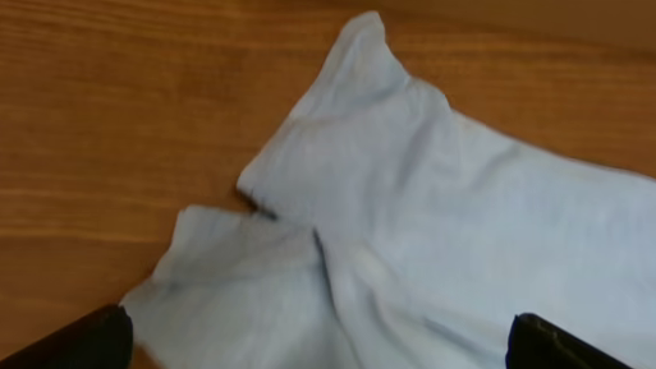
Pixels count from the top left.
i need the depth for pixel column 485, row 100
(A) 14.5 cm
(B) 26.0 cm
(B) 26.0 cm
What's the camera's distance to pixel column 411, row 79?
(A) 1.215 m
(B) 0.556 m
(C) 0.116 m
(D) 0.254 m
(D) 0.254 m
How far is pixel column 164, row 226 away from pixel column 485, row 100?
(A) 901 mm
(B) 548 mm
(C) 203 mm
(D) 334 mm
(C) 203 mm
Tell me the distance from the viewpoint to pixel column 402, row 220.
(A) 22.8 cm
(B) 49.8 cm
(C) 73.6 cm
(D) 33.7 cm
(A) 22.8 cm
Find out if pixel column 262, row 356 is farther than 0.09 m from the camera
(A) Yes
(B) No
(A) Yes
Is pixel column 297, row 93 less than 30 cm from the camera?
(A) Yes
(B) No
(A) Yes
